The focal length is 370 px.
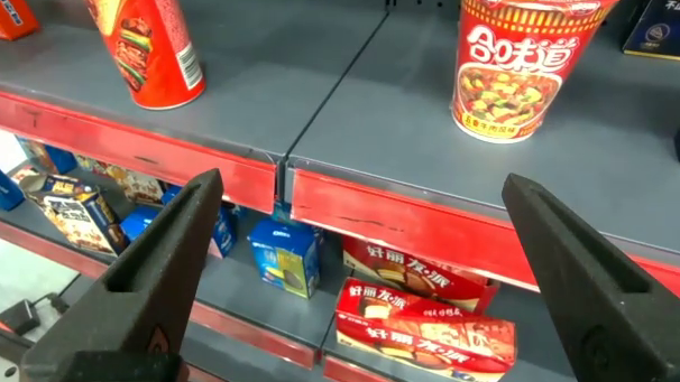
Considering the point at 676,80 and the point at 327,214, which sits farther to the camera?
the point at 676,80

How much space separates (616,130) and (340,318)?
0.42m

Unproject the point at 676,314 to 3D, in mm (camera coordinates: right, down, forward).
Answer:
(66, 24, 71)

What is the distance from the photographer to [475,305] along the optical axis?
0.59 meters

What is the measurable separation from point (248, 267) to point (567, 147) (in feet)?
1.96

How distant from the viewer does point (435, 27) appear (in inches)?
17.20

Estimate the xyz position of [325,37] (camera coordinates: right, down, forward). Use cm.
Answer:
(-1.6, -17.9, 42.7)

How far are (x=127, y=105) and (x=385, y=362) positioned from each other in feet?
1.66

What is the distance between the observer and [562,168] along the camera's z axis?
0.886 feet

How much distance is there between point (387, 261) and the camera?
635 millimetres

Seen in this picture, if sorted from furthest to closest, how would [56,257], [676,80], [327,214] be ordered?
[56,257]
[676,80]
[327,214]

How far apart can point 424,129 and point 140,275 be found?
10.26 inches

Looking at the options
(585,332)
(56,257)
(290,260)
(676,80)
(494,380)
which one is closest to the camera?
(585,332)

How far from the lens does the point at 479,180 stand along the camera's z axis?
262 mm

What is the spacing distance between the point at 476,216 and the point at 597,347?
0.17 metres

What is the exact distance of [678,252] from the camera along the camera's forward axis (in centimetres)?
21.8

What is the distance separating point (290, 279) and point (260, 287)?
0.08m

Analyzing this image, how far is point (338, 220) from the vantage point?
0.919 feet

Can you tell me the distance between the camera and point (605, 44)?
1.322 ft

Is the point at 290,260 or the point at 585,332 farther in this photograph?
the point at 290,260

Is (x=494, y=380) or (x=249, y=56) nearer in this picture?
(x=249, y=56)

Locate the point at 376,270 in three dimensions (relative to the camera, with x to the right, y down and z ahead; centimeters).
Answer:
(6.7, 14.6, 67.0)

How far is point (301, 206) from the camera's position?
287 millimetres
